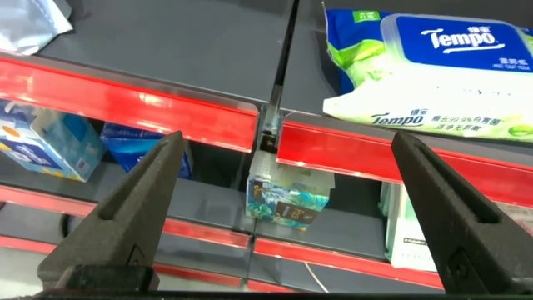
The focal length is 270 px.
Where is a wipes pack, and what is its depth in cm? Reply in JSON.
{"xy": [437, 69], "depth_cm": 20.0}
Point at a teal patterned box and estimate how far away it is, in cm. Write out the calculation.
Pixel: (287, 188)
Endpoints: (248, 180), (324, 205)
Size in the image = sqrt((324 - 248)^2 + (205 - 180)^2) = 80 px
Physical size ≈ 13.6 cm
Distance = focal length * physical size / size in the image = 270 * 13.6 / 80 = 45.9 cm
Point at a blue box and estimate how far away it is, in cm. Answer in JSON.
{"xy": [130, 142], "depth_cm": 52.7}
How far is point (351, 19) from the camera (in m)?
0.248
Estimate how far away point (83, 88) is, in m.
0.238
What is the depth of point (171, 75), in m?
0.248
